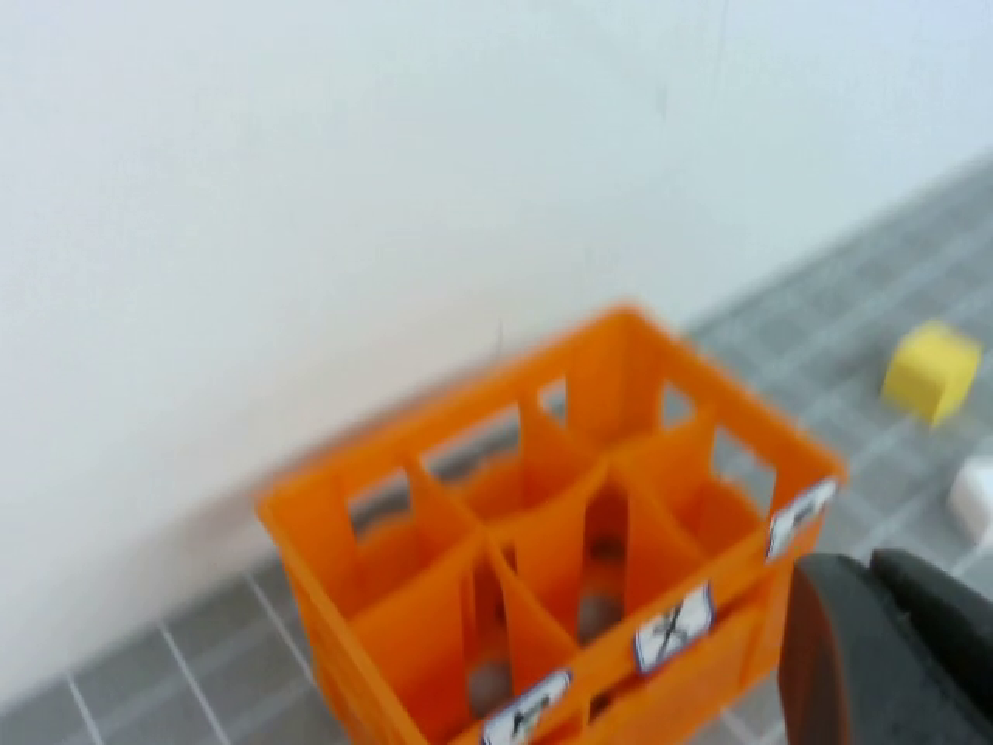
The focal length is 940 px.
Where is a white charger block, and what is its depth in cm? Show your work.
Position in the image: (970, 497)
Endpoints: (970, 458), (970, 536)
Size in pixels = 536 - 458 = 78 px
Physical size ≈ 4.4 cm
Depth = focal length * physical size / size in pixels = 940 * 4.4 / 78 = 53.0 cm
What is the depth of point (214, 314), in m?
0.44
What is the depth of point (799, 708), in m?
0.10
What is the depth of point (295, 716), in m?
0.44
